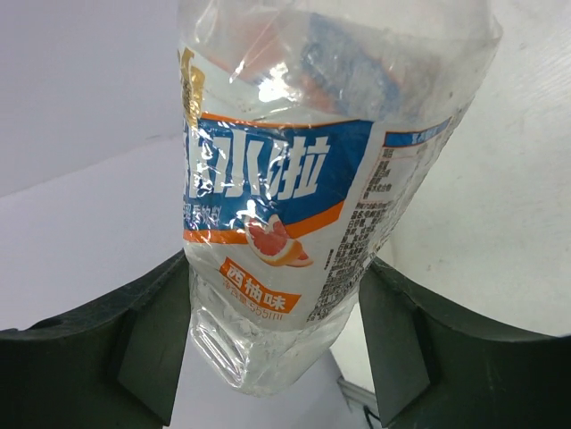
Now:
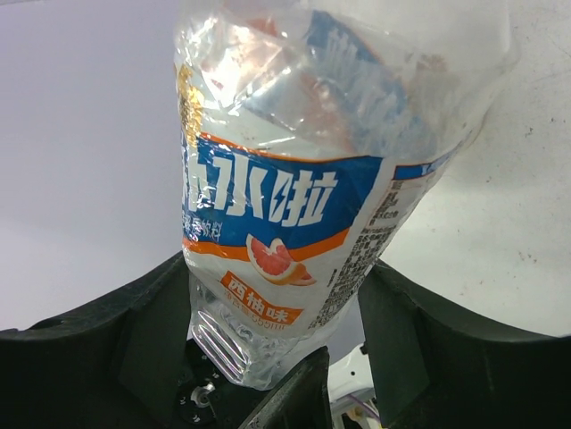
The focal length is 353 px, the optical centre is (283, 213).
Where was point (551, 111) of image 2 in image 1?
[437, 254]
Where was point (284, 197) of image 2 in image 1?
moved
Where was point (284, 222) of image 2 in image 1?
moved
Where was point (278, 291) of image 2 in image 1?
moved
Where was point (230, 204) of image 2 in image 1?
moved
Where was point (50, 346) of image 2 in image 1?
on the gripper
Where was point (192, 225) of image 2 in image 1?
moved
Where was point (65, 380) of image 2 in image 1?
on the gripper
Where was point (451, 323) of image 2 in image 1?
on the gripper
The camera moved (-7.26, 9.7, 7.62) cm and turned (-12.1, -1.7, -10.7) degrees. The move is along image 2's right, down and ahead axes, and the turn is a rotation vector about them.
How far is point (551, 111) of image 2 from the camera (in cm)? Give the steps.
In image 1: (437, 254)
Lens distortion: small
With the camera's turn undone = (437, 254) rotated by (12.1, 1.7, 10.7) degrees = (444, 209)
Shift in x = 444 − 551 = -107 px
Pixels from centre = 444 − 283 = 161 px
Depth = (focal length × move right − pixels from centre × move ahead) / shift = (353 × (-7.26) − 161 × 7.62) / (-107) = (-2562.78 − 1226.82) / (-107) = -3789.6 / (-107) = 35.4 cm
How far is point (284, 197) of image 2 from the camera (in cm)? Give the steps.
In image 1: it moved, so can't triangulate
Depth ≈ 7.9 cm
